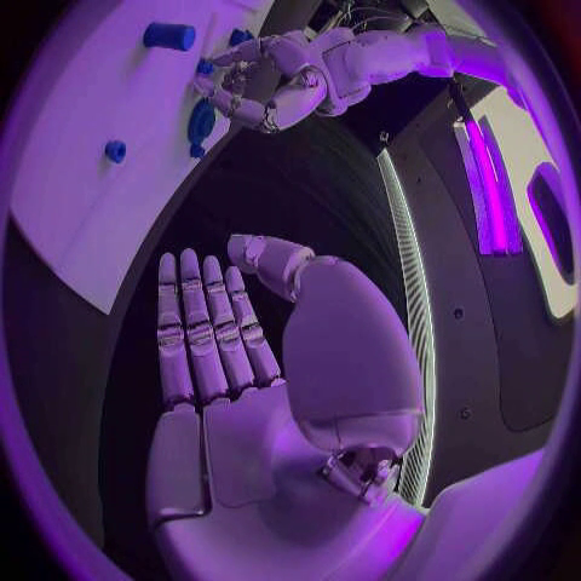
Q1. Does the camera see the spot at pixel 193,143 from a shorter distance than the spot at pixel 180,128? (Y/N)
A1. N

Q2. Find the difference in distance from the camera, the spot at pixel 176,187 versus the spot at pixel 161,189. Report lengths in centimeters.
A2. Just about 3.8 cm.

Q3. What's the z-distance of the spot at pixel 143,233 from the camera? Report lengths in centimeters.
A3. 16.8 cm from the camera.

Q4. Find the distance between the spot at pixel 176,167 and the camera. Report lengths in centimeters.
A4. Close to 18.3 cm.

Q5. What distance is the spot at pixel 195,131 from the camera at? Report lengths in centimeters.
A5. I'd say 16.8 cm.

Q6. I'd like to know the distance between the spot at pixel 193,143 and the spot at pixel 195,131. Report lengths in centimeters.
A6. It comes to 2.1 cm.

